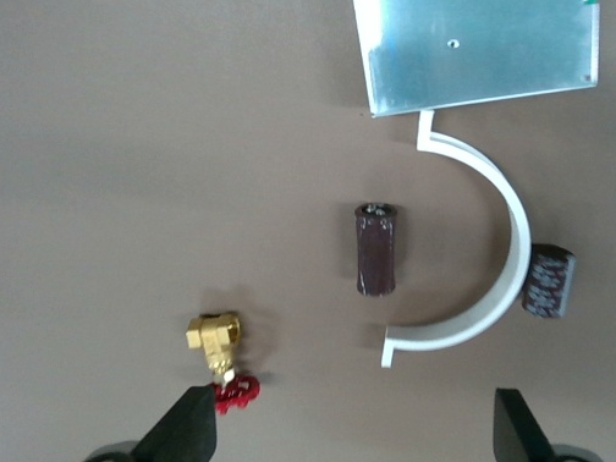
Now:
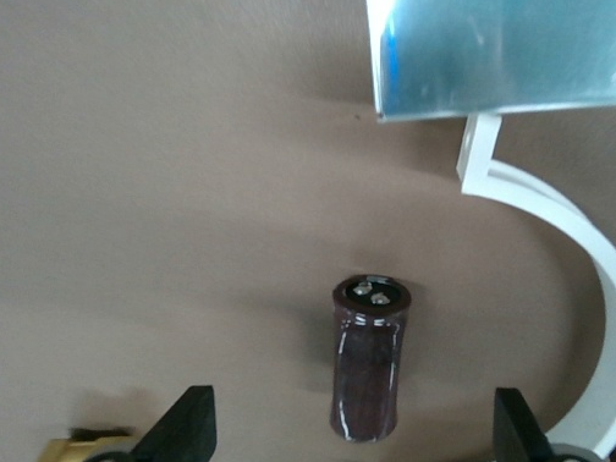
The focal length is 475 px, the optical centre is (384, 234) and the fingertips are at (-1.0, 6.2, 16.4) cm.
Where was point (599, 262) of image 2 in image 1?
[498, 187]
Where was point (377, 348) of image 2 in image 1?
[380, 238]
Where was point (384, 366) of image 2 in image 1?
[385, 248]
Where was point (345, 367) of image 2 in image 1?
[363, 251]
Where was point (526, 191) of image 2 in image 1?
[453, 148]
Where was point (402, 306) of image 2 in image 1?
[393, 214]
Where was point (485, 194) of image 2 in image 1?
[431, 150]
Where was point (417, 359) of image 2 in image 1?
[405, 252]
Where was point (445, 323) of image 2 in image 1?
[419, 228]
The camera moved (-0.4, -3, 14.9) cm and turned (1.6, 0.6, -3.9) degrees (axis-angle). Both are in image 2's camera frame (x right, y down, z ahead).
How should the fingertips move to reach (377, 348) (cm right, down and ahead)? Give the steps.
Match in image 1: (380, 238)
Lens distortion: small
With the camera's turn undone = (380, 238) rotated by (-1.6, -0.6, 3.9) degrees = (374, 251)
Disparity in y = 251 - 348 = -97 px
Pixels from centre = 251 - 234 = 17 px
Depth = (focal length * move down - pixels from centre * move ahead) / disparity = (475 * (-3) - 17 * 14.9) / (-97) = (-1425 - 253.3) / (-97) = -1678.3 / (-97) = 17.3 cm
Right of the camera = (x - centre x) * depth / focal length = (377 - 384) * 17.3 / 475 = -0.3 cm
Down from the camera = (y - centre y) * depth / focal length = (348 - 234) * 17.3 / 475 = 4.2 cm
From the fingertips = (right, down, depth) - fingertips = (-0.3, 4.2, 17.3) - (-1.0, 6.2, 16.4) = (0.7, -2.0, 0.9) cm
If I closed now, would that point be between the fingertips? no
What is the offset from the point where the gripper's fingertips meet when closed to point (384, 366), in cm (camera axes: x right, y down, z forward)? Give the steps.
Match in image 1: (385, 248)
Lens distortion: small
With the camera's turn undone = (385, 248) rotated by (-1.6, -0.6, 3.9) degrees = (379, 261)
Disparity in y = 261 - 366 = -105 px
Pixels from centre = 261 - 234 = 27 px
Depth = (focal length * move down - pixels from centre * move ahead) / disparity = (475 * (-3) - 27 * 14.9) / (-105) = (-1425 - 402.3) / (-105) = -1827.3 / (-105) = 17.4 cm
Right of the camera = (x - centre x) * depth / focal length = (384 - 384) * 17.4 / 475 = 0.0 cm
Down from the camera = (y - centre y) * depth / focal length = (366 - 234) * 17.4 / 475 = 4.8 cm
From the fingertips = (right, down, depth) - fingertips = (0.0, 4.8, 17.4) - (-1.0, 6.2, 16.4) = (1.0, -1.4, 1.0) cm
If I closed now, would that point be between the fingertips? maybe
